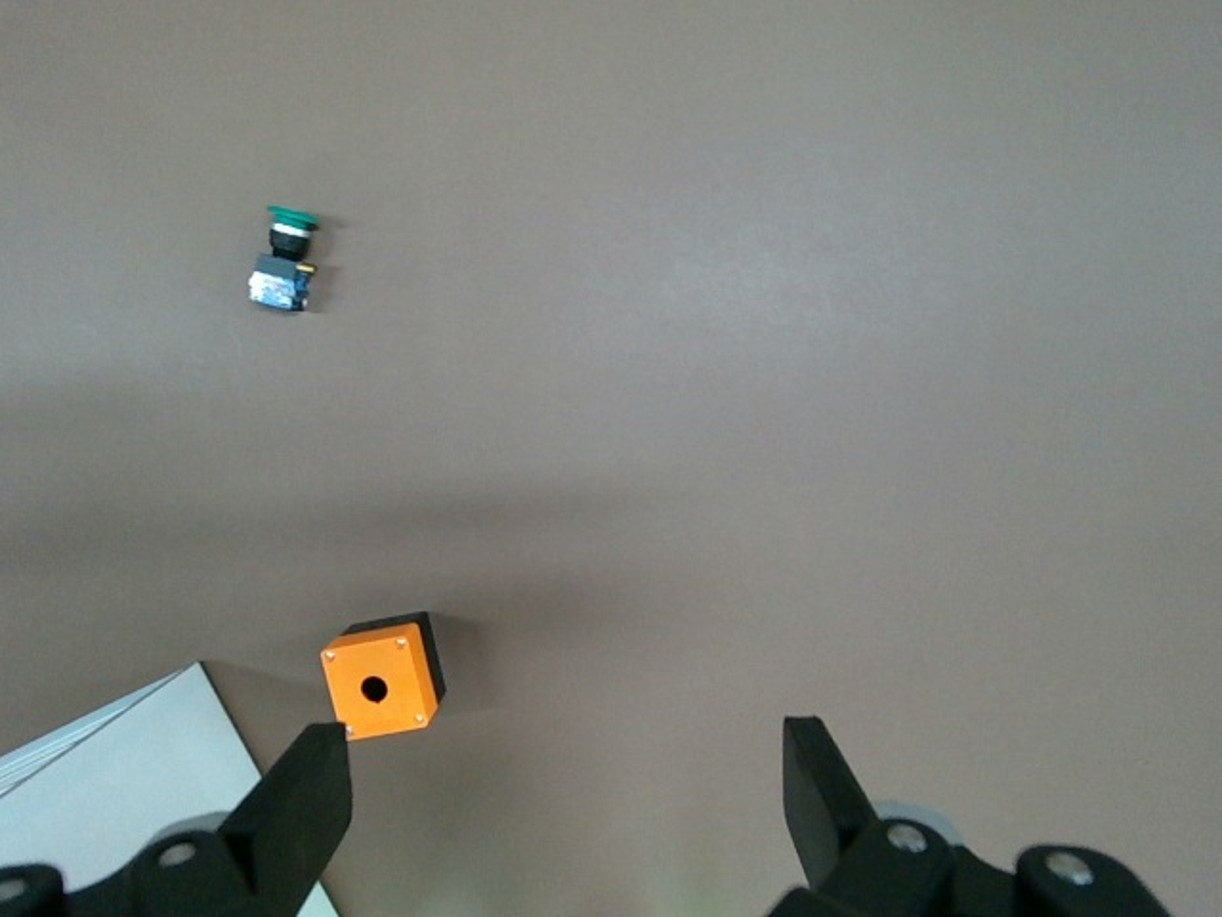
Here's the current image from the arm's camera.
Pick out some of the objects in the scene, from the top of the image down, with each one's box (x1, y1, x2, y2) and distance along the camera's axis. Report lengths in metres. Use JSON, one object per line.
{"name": "small blue electronic component", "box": [248, 204, 319, 311], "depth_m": 0.585}
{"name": "orange black box", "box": [321, 611, 445, 741], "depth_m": 0.587}

